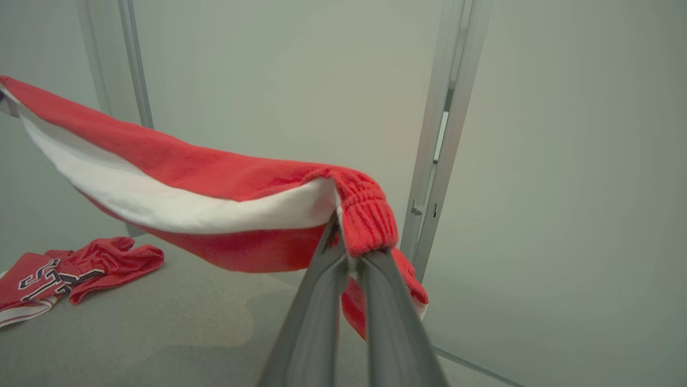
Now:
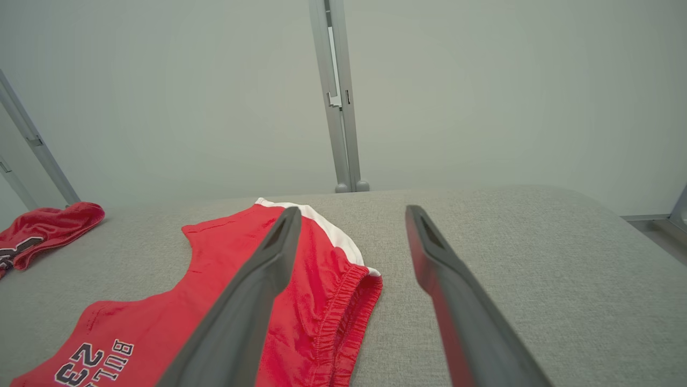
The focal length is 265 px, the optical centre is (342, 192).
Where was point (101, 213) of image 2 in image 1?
[160, 259]
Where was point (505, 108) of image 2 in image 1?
[631, 299]
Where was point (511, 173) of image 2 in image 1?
[608, 368]
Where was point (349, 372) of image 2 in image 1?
out of view
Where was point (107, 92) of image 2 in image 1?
[213, 125]
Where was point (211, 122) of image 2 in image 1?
hidden
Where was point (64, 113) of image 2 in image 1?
[176, 127]
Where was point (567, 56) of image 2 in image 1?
out of view
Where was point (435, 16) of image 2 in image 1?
[576, 170]
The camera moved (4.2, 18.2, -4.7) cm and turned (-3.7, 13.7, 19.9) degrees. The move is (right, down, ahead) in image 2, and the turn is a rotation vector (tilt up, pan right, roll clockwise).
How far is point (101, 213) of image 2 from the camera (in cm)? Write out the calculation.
Match in image 1: (160, 259)
Lens distortion: too large to triangulate
Estimated depth: about 44.7 cm
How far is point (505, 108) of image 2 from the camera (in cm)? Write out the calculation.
Match in image 1: (631, 299)
Lens distortion: too large to triangulate
Estimated depth: about 59.2 cm
